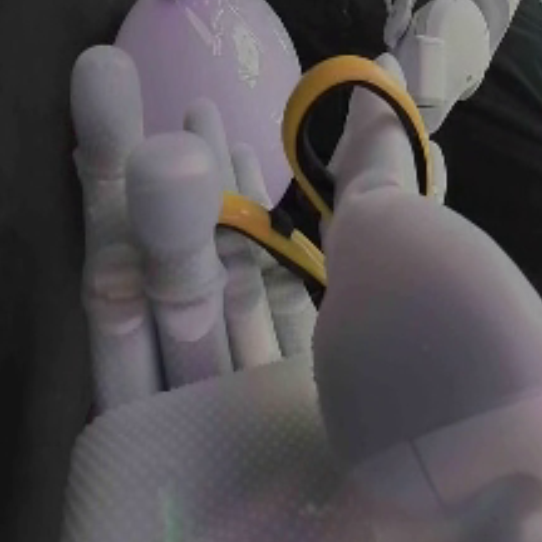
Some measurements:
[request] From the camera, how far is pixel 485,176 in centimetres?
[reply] 94 cm
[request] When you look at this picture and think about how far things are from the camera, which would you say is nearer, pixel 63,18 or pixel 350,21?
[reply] Pixel 63,18
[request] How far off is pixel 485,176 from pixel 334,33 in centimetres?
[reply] 65 cm
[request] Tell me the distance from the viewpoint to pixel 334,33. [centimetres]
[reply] 100 cm
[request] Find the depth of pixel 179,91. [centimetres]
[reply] 18 cm
